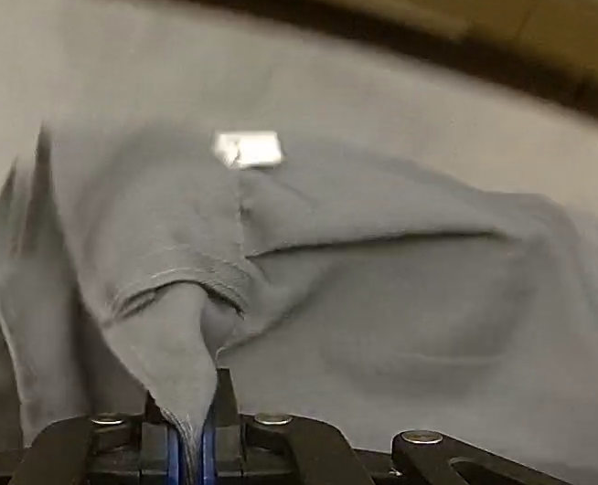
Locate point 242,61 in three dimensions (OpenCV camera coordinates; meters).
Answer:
(-0.039, -0.132, 0.488)

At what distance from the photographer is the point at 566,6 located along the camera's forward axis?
1.71 metres

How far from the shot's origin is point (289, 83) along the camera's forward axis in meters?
0.49

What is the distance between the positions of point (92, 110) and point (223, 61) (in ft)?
0.43

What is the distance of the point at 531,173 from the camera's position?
0.54m

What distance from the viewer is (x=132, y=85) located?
413mm

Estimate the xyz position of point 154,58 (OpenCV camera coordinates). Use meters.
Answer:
(-0.096, -0.125, 0.446)

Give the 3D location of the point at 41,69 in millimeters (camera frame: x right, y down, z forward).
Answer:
(-156, -107, 390)

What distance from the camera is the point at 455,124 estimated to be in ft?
1.79

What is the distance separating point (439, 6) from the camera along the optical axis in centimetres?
166.7

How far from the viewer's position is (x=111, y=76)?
1.356 feet

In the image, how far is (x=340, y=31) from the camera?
173.2cm

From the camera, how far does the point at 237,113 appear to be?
435mm
